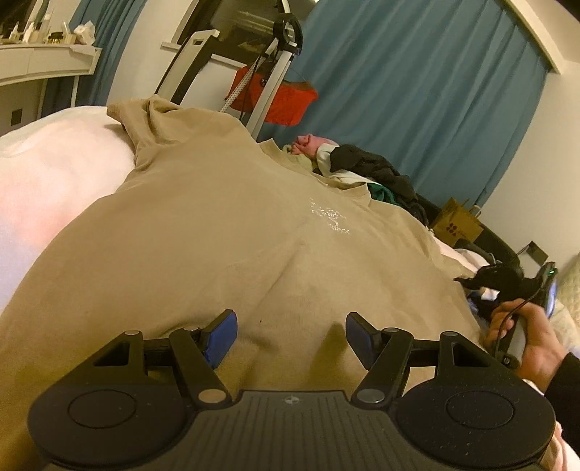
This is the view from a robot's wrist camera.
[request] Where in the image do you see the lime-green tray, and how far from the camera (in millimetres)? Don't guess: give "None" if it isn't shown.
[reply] None
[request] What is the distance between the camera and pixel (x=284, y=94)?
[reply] 941 millimeters
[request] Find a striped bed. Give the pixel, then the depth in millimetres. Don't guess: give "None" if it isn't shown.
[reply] None
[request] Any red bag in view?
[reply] yes
